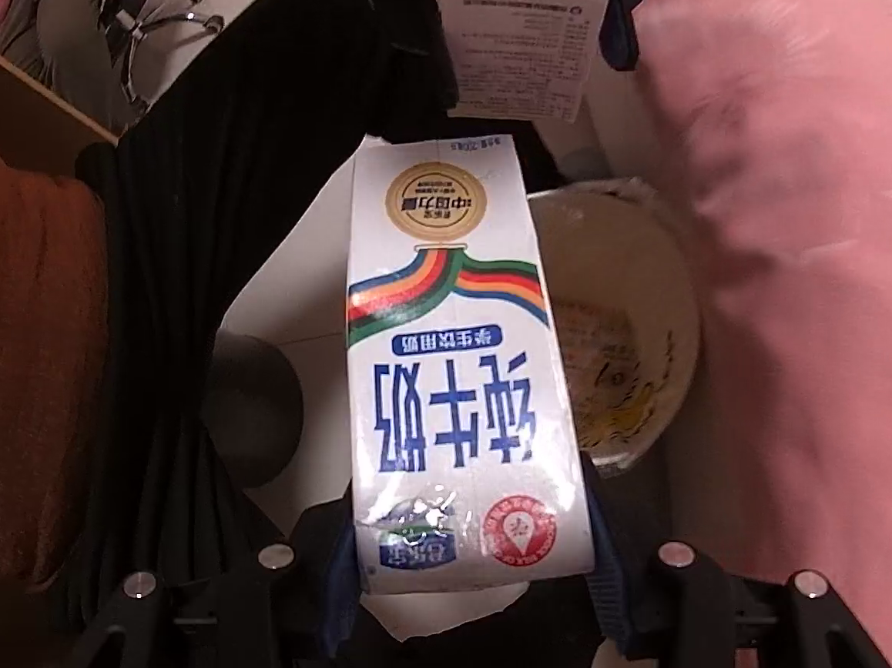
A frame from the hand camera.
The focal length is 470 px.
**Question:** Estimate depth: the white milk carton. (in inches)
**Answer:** 4.0 inches

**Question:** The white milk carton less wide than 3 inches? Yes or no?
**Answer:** yes

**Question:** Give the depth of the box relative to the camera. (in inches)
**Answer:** 3.9 inches

